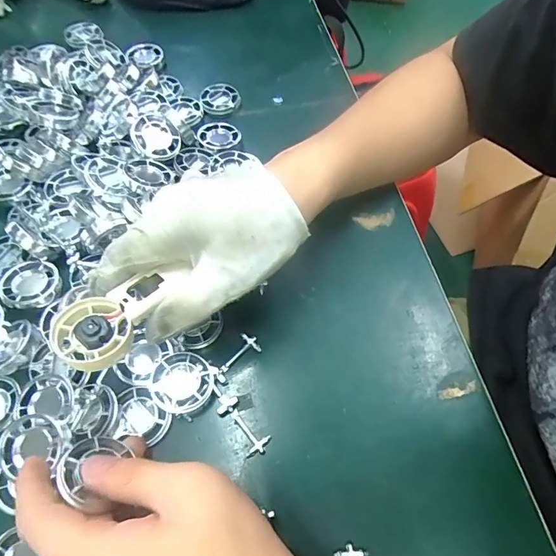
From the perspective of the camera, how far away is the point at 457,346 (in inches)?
11.26

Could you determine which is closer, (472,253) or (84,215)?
(84,215)

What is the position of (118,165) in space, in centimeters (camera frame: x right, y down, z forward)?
(-12.8, -9.0, 34.5)

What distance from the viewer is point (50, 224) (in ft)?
1.016

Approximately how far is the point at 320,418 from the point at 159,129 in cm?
26.8

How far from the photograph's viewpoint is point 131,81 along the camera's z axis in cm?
41.1

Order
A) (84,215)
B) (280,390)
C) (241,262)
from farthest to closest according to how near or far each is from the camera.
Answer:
1. (84,215)
2. (280,390)
3. (241,262)

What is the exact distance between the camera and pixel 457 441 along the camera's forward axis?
0.257 metres

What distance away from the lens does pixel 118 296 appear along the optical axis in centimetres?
23.2

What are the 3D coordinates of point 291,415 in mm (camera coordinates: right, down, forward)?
(9, 90, 265)

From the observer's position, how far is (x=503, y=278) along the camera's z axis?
43.8 centimetres

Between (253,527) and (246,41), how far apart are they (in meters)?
0.495

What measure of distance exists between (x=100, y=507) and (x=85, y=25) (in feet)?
1.649

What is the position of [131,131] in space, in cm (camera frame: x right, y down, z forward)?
(-12.0, -12.0, 35.4)

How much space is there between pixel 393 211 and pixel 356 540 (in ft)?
0.807

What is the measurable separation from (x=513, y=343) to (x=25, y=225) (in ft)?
1.383

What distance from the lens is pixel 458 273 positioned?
4.021ft

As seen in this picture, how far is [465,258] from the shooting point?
4.038ft

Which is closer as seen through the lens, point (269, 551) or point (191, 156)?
point (269, 551)

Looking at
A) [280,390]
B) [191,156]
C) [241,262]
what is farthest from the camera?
[191,156]

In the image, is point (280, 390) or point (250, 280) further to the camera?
point (280, 390)

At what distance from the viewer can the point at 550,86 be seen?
29.0 cm

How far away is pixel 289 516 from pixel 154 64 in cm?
43.8
